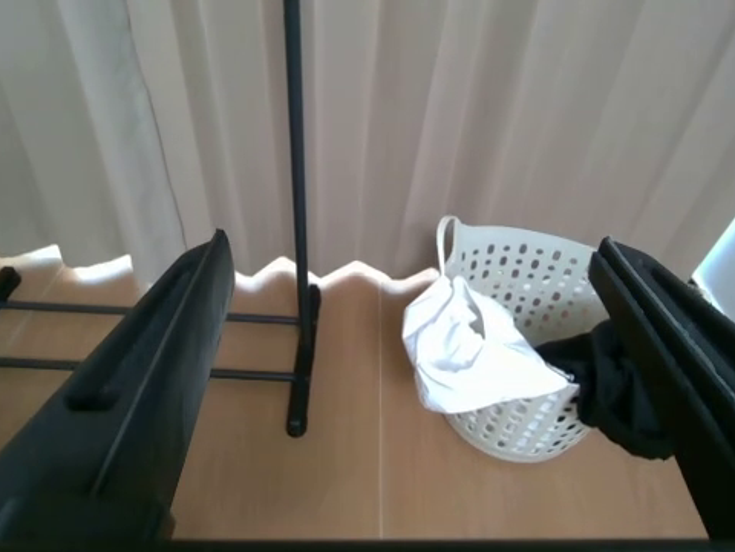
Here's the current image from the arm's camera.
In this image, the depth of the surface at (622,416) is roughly 69.4 cm.
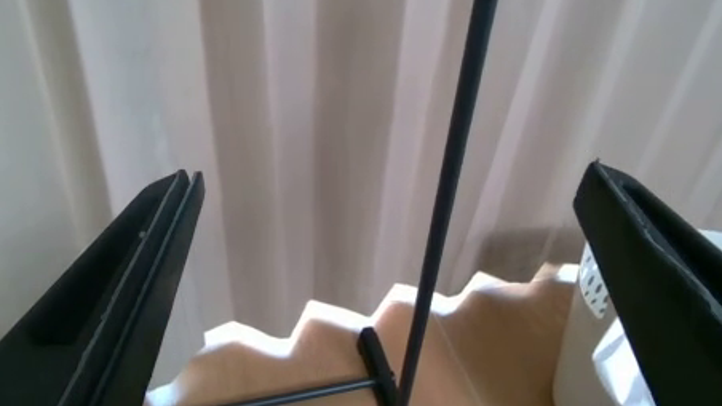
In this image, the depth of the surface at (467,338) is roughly 111.9 cm.
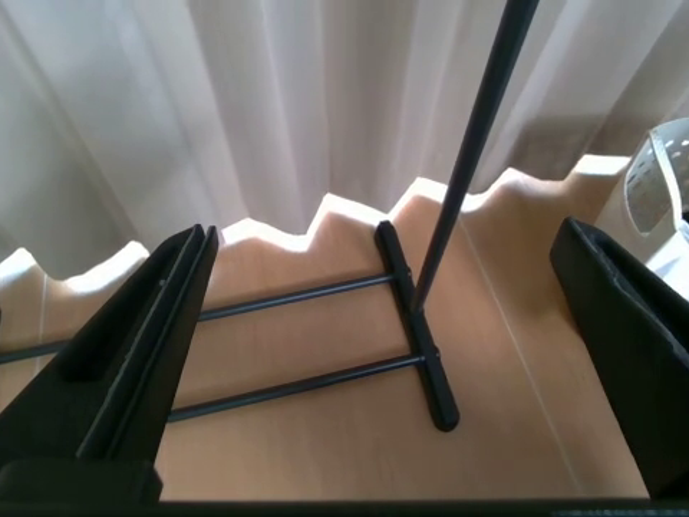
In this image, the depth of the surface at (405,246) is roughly 95.6 cm.
